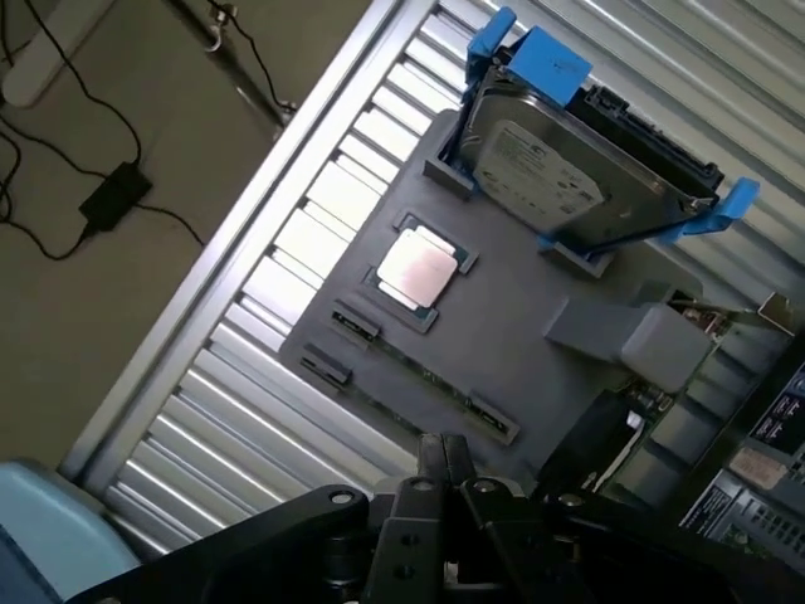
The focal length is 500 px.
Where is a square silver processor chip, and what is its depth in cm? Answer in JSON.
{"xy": [418, 267], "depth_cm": 31.9}
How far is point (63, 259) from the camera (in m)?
1.194
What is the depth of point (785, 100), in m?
0.333
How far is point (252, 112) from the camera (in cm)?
116.8
